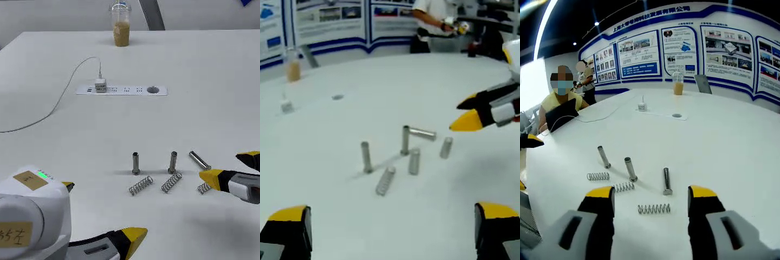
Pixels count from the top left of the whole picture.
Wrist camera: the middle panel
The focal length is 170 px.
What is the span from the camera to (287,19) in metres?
1.443

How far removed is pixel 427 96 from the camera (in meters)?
0.546

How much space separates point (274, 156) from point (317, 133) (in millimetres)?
116

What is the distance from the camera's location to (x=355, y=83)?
2.160 feet

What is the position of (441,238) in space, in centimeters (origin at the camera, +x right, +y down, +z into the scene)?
(6.5, 13.7, 18.0)

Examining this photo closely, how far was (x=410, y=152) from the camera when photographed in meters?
0.316

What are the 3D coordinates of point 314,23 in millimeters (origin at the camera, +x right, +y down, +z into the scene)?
(-916, -1284, 1664)

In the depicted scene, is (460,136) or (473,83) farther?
(473,83)

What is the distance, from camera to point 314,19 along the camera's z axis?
1.627 meters

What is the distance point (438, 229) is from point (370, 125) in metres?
0.275

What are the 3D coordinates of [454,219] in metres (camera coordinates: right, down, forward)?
(0.088, 0.122, 0.202)

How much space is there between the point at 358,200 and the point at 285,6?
7.285ft

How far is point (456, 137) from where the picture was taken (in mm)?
359

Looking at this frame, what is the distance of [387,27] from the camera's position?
2169 millimetres

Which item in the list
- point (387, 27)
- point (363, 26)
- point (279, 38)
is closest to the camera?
point (279, 38)

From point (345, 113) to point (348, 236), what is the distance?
0.331 metres

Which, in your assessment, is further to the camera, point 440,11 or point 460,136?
point 440,11

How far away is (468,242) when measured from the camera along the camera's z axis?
16.9cm

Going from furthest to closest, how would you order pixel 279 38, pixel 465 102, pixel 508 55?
1. pixel 279 38
2. pixel 465 102
3. pixel 508 55

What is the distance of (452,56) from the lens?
1294 mm

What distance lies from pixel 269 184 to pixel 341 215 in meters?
0.153

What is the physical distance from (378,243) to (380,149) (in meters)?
0.182

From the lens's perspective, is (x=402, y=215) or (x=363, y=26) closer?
(x=402, y=215)
